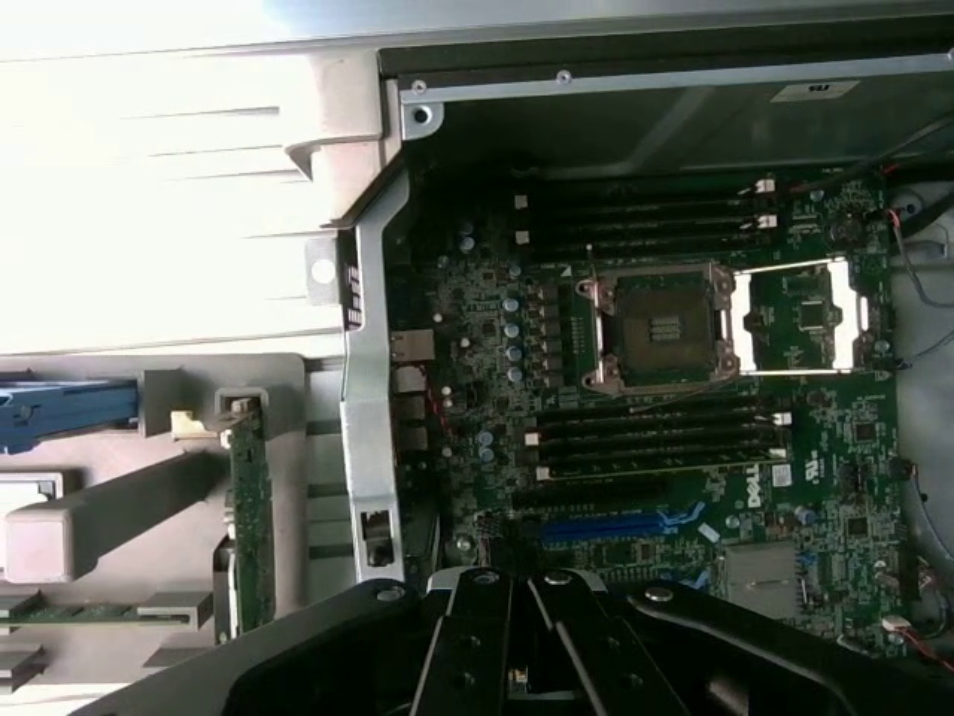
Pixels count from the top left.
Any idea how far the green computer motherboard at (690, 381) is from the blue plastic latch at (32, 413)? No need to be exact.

33 cm

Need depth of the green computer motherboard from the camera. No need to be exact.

35 cm

